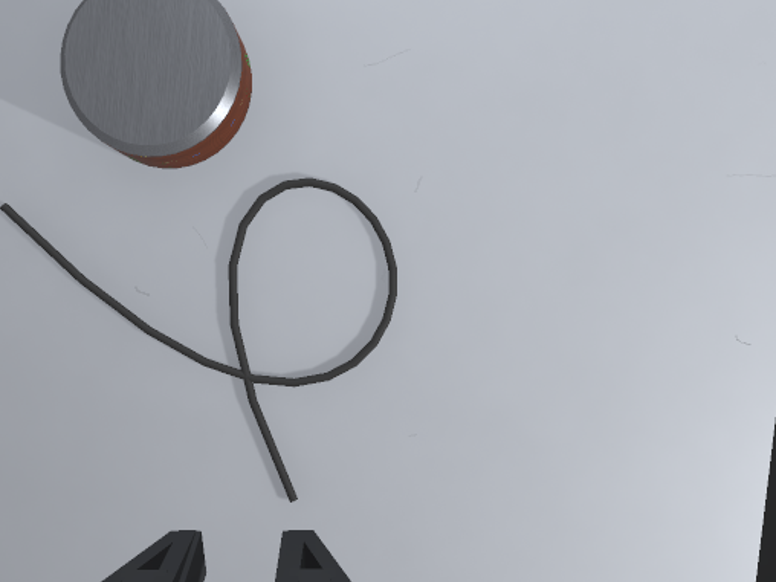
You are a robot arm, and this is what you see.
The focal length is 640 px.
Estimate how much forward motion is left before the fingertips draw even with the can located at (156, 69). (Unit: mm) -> 234 millimetres
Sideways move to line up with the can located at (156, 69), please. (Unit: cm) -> left: 7.2 centimetres
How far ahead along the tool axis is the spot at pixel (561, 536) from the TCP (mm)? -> 184 millimetres
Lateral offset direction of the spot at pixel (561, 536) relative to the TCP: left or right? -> right
